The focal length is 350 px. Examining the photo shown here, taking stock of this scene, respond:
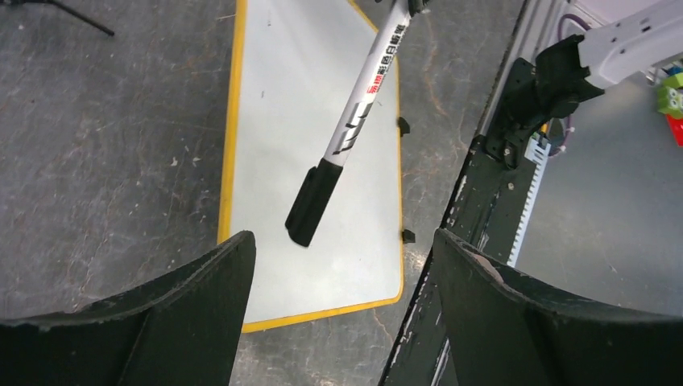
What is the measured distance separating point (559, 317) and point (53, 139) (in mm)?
503

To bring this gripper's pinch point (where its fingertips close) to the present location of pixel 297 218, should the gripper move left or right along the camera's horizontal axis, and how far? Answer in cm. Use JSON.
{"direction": "left", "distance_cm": 2.0}

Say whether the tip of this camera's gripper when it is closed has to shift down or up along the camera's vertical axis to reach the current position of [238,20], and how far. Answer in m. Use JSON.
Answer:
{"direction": "up", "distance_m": 0.148}

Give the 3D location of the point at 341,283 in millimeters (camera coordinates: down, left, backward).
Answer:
(85, 6, -331)

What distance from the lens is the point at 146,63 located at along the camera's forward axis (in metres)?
0.43

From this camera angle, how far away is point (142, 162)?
412 mm

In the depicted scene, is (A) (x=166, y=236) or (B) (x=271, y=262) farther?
(A) (x=166, y=236)

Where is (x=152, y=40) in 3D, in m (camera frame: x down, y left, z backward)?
(-0.197, 0.249, -0.443)

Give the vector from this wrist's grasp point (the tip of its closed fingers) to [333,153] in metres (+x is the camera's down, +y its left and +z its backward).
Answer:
(-0.036, 0.004, -0.001)

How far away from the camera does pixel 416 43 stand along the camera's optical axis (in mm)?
556

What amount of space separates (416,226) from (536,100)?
0.844 ft

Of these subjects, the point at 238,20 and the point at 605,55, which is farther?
the point at 605,55

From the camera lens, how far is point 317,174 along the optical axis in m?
0.15

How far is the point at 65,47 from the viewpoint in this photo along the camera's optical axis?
41.3cm

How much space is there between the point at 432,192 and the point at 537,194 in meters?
0.19

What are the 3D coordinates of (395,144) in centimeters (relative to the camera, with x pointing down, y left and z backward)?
(-6.8, -6.6, -47.3)

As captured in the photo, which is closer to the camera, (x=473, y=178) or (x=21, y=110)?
(x=21, y=110)

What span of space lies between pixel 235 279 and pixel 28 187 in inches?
15.85

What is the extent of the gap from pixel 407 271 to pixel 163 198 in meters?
0.32

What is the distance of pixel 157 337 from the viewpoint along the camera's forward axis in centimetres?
7.3

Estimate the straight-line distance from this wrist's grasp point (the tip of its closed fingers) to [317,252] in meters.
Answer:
0.16

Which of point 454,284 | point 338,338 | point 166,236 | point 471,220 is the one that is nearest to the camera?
point 454,284

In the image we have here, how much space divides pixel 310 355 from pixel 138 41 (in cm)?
44.8

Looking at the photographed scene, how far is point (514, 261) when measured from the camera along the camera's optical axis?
1.712 feet

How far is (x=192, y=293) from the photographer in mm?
88

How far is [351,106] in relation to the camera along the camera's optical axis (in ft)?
0.47

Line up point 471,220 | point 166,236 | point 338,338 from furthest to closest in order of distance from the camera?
point 471,220 → point 338,338 → point 166,236
